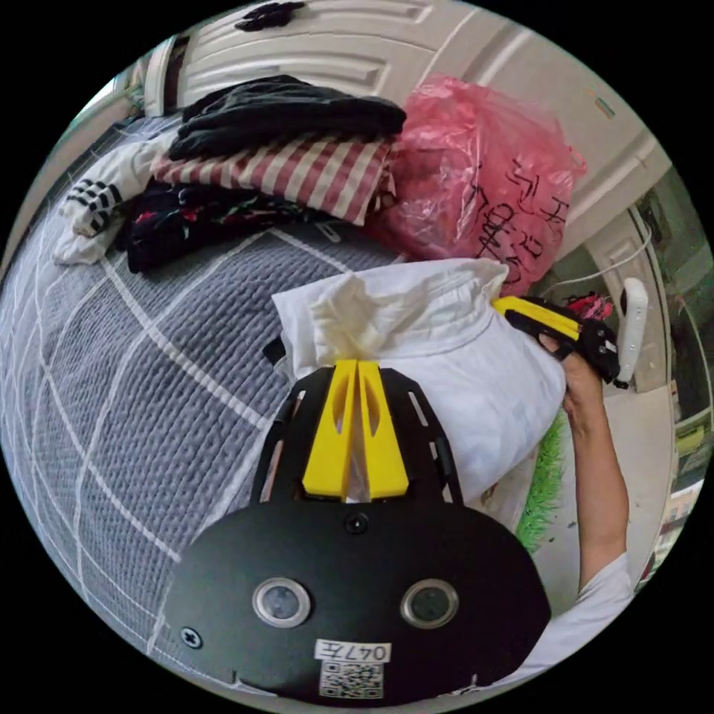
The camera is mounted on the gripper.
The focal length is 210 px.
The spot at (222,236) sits 24 centimeters from the camera.
